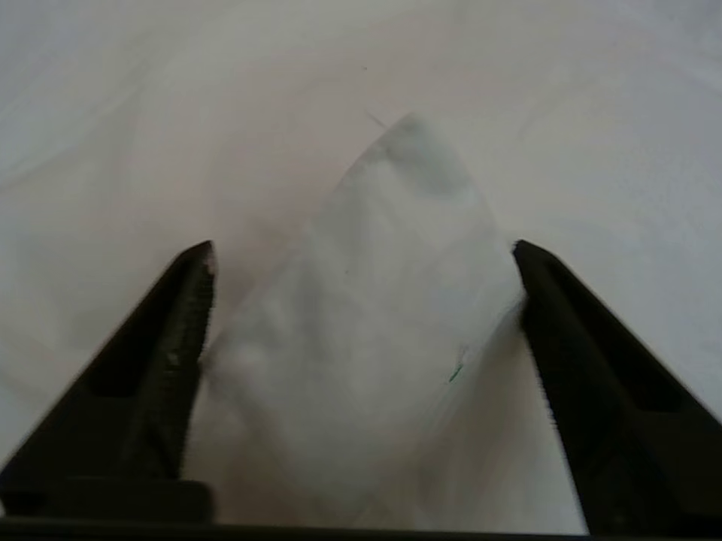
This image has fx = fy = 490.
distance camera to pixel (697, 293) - 16.6 centimeters.
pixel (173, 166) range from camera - 15.6 centimeters.
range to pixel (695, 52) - 17.3 centimeters.
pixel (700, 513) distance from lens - 6.3 centimeters.
